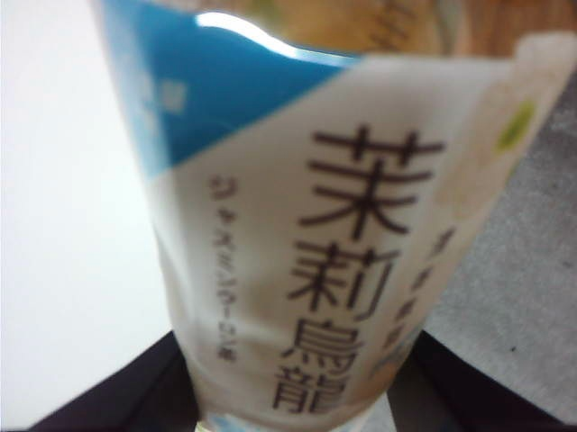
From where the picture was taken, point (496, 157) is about 4.7 in away.
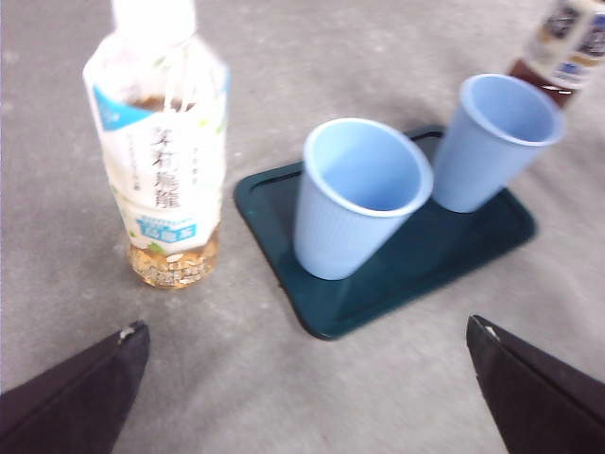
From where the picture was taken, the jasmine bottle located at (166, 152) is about 7.9 in away.
